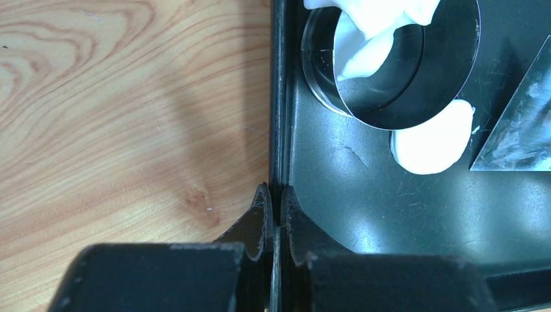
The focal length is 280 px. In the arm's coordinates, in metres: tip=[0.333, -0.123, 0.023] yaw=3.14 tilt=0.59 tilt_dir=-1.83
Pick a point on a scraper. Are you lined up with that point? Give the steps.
Scraper: at (515, 151)
Where the gripper would land: (274, 182)
Offset right in the picture ≈ 0.159 m
Offset up in the picture ≈ 0.013 m
Picture right, in the arm's axes = (cos(yaw), sin(yaw)) = (cos(3.14), sin(3.14)) = (-1.000, 0.002)
Picture up, in the arm's axes = (-sin(yaw), cos(yaw)) = (-0.002, -1.000)
Move = offset right × picture right + offset up × picture up = 0.159 × (-1.000, 0.002) + 0.013 × (-0.002, -1.000) = (-0.159, -0.013) m
Goal = tip + move = (0.333, -0.123) + (-0.159, -0.013) = (0.174, -0.136) m
Distance to move = √((-0.159)² + (-0.013)²) = 0.160 m
Lined up (within 0.02 m)? 0.160 ≥ 0.02, so no
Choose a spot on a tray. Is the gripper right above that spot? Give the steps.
Tray: at (473, 214)
Where the gripper would land: (274, 182)
Offset right in the picture ≈ 0.141 m
Offset up in the picture ≈ -0.034 m
Picture right, in the arm's axes = (cos(yaw), sin(yaw)) = (cos(3.14), sin(3.14)) = (-1.000, 0.002)
Picture up, in the arm's axes = (-sin(yaw), cos(yaw)) = (-0.002, -1.000)
Move = offset right × picture right + offset up × picture up = 0.141 × (-1.000, 0.002) + (-0.034) × (-0.002, -1.000) = (-0.141, 0.034) m
Goal = tip + move = (0.333, -0.123) + (-0.141, 0.034) = (0.192, -0.089) m
Distance to move = √((-0.141)² + 0.034²) = 0.145 m
Lined up (within 0.02 m)? 0.145 ≥ 0.02, so no
